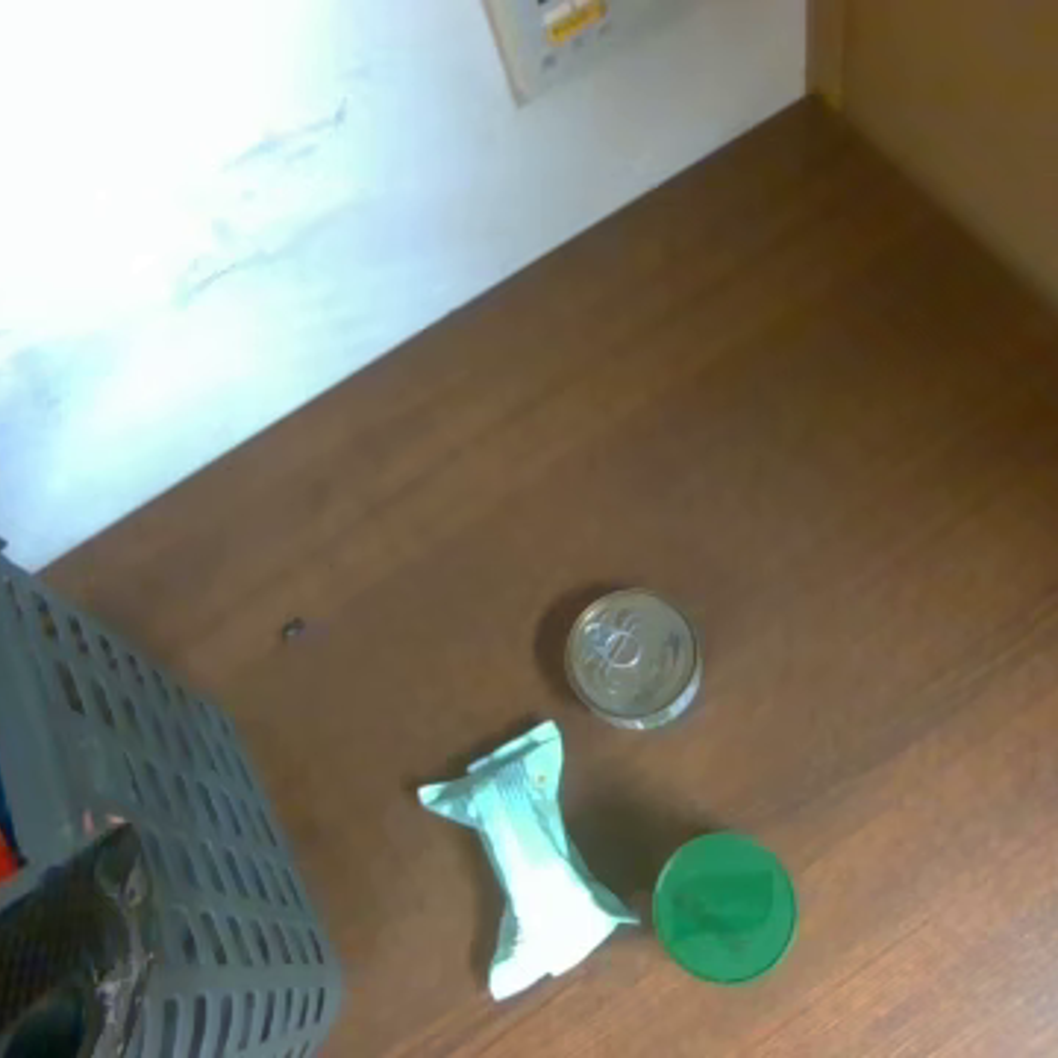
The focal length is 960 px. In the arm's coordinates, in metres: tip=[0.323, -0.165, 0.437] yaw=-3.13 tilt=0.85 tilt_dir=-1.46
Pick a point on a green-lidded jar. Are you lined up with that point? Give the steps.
Green-lidded jar: pixel (727, 891)
Spot straight below the gripper: (741, 929)
Error right in the picture: about -0.006 m
Error up in the picture: about 0.016 m
Picture right, in the arm's axes = (cos(yaw), sin(yaw)) = (cos(-3.13), sin(-3.13)) = (-1.000, -0.012)
Picture up, in the arm's axes = (-sin(yaw), cos(yaw)) = (0.012, -1.000)
Move = error right * picture right + error up * picture up = -0.006 * (-1.000, -0.012) + 0.016 * (0.012, -1.000) = (0.006, -0.016) m
Goal = tip + move = (0.323, -0.165) + (0.006, -0.016) = (0.329, -0.181) m
Distance to move = sqrt(0.006^2 + (-0.016)^2) = 0.017 m
Lined up (within 0.02 m)? 0.017 < 0.02, so yes
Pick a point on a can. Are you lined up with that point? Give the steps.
Can: pixel (636, 659)
Spot straight below the gripper: (741, 929)
Error right in the picture: about -0.056 m
Error up in the picture: about 0.141 m
Picture right, in the arm's axes = (cos(yaw), sin(yaw)) = (cos(-3.13), sin(-3.13)) = (-1.000, -0.012)
Picture up, in the arm's axes = (-sin(yaw), cos(yaw)) = (0.012, -1.000)
Move = error right * picture right + error up * picture up = -0.056 * (-1.000, -0.012) + 0.141 * (0.012, -1.000) = (0.058, -0.140) m
Goal = tip + move = (0.323, -0.165) + (0.058, -0.140) = (0.381, -0.305) m
Distance to move = sqrt(0.058^2 + (-0.140)^2) = 0.152 m
Lined up (within 0.02 m)? 0.152 >= 0.02, so no
